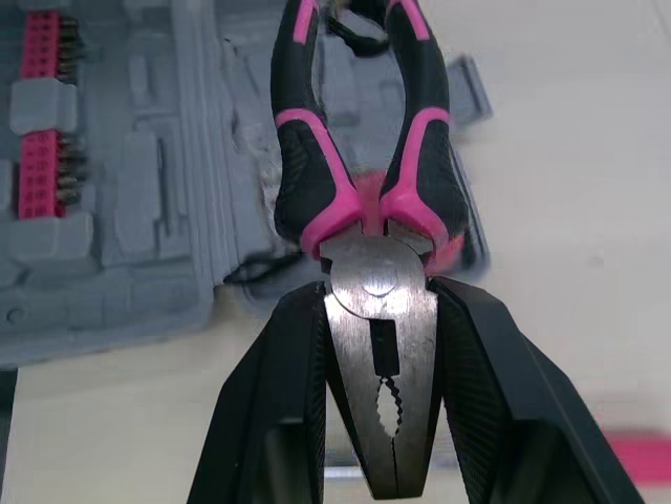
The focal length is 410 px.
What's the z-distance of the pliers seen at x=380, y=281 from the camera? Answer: 0.085 m
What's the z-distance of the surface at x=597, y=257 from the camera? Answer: 0.231 m
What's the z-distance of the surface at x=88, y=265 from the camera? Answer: 0.191 m
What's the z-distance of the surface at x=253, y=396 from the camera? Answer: 0.063 m
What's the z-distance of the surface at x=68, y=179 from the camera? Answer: 0.201 m
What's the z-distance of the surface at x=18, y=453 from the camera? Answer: 0.172 m
